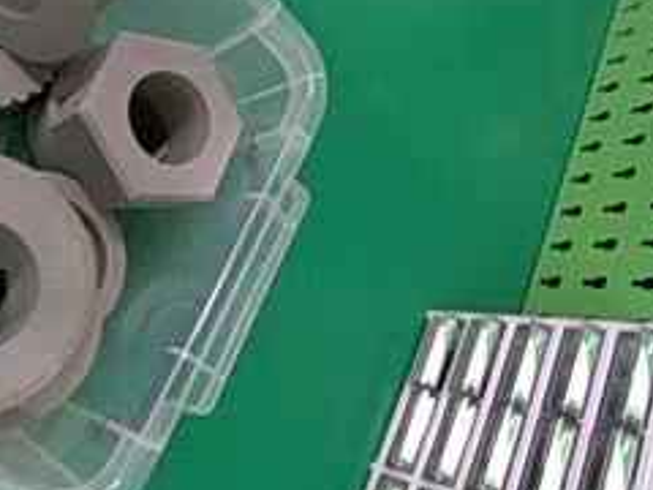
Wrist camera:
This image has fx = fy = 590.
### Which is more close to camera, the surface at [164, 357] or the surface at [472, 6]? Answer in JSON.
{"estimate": "surface at [164, 357]"}

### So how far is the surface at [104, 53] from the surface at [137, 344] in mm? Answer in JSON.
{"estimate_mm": 152}

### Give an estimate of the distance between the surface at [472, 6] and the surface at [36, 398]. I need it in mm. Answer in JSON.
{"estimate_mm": 621}

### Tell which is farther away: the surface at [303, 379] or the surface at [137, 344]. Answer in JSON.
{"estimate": "surface at [303, 379]"}

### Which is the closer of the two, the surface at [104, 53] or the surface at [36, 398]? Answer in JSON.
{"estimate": "surface at [36, 398]"}

